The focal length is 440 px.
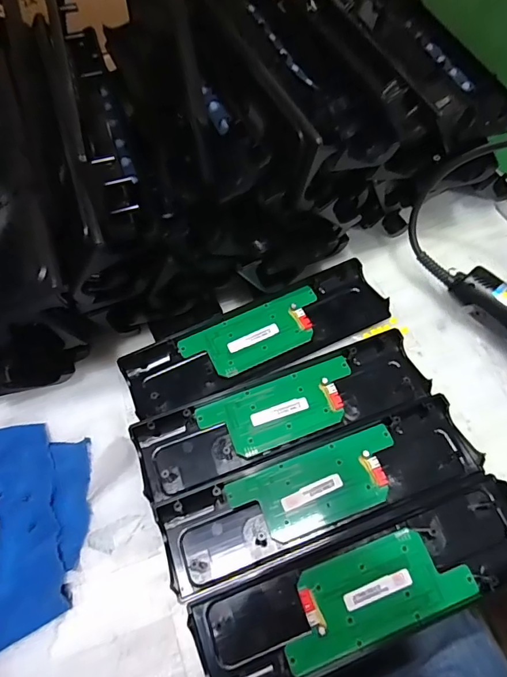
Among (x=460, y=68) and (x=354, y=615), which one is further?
(x=460, y=68)

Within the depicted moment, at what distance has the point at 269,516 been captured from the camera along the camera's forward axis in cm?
33.2

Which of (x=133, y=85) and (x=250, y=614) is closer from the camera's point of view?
(x=250, y=614)

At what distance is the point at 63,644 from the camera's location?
0.304 m

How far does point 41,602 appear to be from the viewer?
0.313 meters

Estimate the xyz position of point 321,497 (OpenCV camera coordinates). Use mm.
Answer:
(51, 121, 337)

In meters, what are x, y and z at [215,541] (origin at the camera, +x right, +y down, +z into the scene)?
(-0.028, 0.152, 0.332)

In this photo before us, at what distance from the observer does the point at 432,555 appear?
322 mm

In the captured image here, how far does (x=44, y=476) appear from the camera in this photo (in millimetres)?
359

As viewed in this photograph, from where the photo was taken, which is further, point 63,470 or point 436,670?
point 436,670

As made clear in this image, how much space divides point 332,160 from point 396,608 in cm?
31.4

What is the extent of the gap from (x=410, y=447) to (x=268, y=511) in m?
0.125

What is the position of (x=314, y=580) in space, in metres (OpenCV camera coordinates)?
(0.043, 0.169, 0.309)

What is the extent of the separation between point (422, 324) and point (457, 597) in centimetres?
22.3

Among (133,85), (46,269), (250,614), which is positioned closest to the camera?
(46,269)

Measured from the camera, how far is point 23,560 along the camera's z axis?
32.6 centimetres

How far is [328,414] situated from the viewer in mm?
371

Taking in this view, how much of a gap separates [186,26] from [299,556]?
412 millimetres

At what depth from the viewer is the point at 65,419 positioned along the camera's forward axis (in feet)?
1.260

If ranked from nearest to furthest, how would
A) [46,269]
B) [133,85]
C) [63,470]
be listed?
[46,269] < [63,470] < [133,85]

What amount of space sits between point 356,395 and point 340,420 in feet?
0.097

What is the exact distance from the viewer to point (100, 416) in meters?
0.387

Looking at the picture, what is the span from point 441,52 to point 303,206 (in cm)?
24.9
